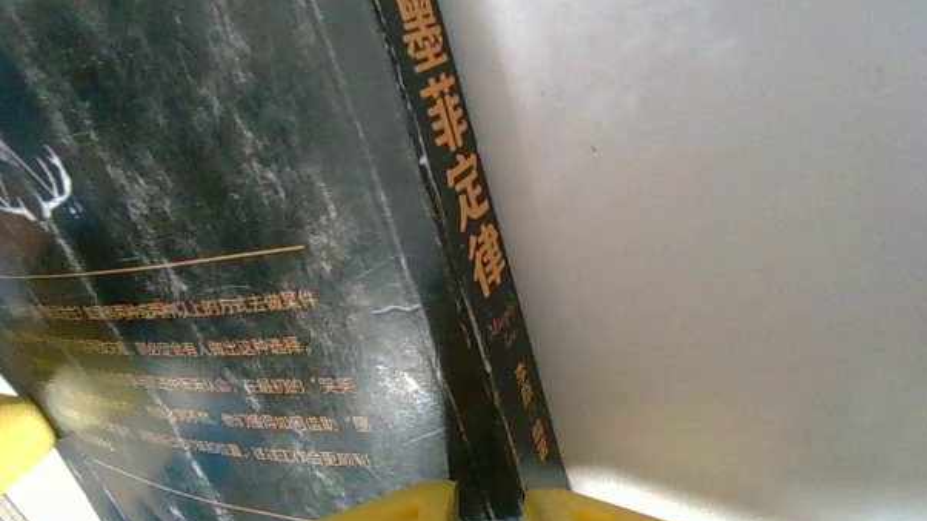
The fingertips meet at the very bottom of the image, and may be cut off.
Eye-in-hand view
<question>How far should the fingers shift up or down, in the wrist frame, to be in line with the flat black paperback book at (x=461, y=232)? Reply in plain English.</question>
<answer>The vertical component of the flat black paperback book at (x=461, y=232)'s offset from the gripper axis, in the wrist image, is 46 millimetres up.</answer>
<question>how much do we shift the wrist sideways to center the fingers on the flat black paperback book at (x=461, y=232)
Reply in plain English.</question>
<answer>The left-right offset of the flat black paperback book at (x=461, y=232) with respect to the end effector is 5 millimetres to the left.</answer>
